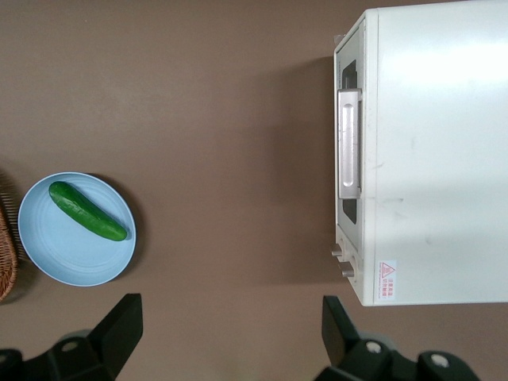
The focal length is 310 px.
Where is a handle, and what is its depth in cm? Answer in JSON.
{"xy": [348, 107], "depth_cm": 36.9}
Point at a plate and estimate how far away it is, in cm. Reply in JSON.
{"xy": [76, 257], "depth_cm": 60.2}
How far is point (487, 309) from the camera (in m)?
0.602
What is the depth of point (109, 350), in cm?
10.7
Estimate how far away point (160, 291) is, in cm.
61.8
